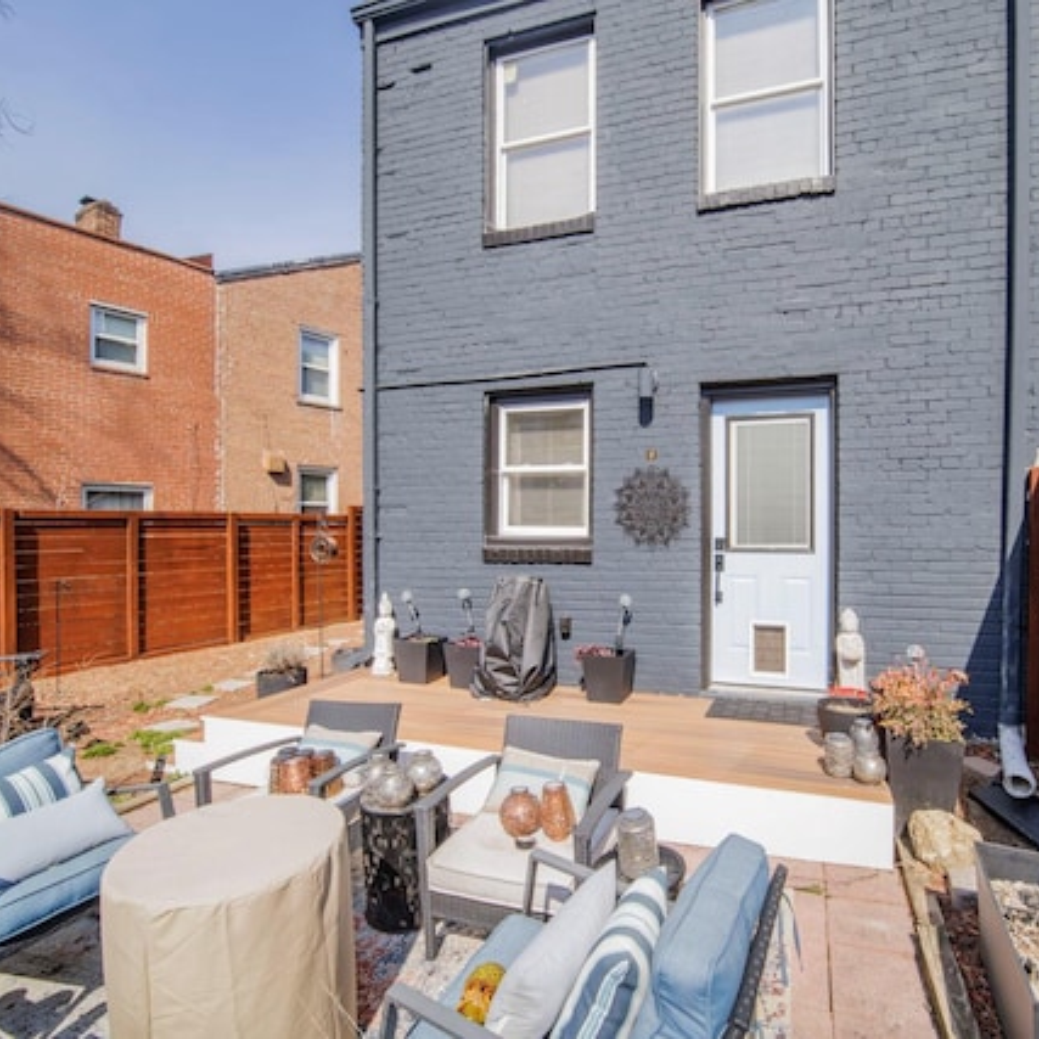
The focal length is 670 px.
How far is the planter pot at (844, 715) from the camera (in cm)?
407.4
